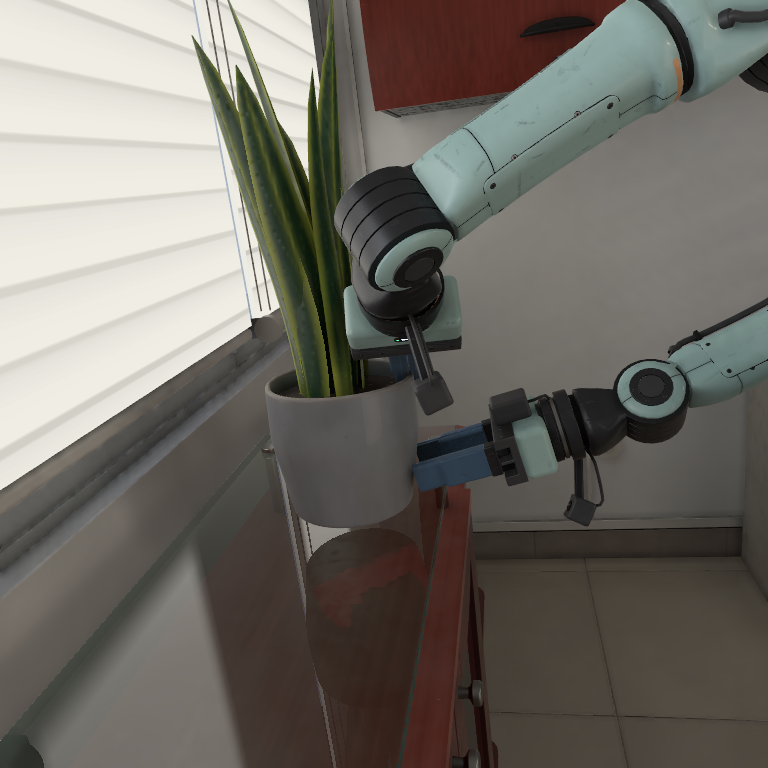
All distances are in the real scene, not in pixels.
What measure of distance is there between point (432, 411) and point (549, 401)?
18.9 cm

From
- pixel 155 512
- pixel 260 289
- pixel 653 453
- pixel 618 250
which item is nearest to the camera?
pixel 155 512

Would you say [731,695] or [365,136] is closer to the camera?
[731,695]

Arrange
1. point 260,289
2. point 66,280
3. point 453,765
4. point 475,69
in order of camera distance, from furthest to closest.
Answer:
point 475,69 > point 260,289 > point 66,280 > point 453,765

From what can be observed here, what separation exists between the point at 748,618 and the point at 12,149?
2.04 m

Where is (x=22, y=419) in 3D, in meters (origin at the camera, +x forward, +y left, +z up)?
(0.666, 0.363, -0.036)

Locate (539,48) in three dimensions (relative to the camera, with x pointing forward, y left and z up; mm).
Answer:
(1484, -347, 750)

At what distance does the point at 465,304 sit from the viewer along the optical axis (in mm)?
2031

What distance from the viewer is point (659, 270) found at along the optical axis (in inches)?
75.12

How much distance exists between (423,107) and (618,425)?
1.33 metres

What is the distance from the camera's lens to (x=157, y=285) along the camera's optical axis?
3.080 feet

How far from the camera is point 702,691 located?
1.63 m

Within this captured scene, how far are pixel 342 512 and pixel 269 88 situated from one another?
114.9cm

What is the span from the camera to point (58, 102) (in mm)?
752

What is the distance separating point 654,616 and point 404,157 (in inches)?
59.36

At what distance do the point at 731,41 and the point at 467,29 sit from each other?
1.24 m

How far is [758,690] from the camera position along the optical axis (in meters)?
1.61

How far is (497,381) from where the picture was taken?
2090 millimetres

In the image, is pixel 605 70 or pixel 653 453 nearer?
pixel 605 70

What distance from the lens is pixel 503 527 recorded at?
2.23 meters

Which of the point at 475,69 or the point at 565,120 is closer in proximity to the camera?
the point at 565,120

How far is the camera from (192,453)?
1.03m

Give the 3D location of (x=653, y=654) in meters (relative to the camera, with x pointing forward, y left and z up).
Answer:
(1.768, -0.717, -0.720)
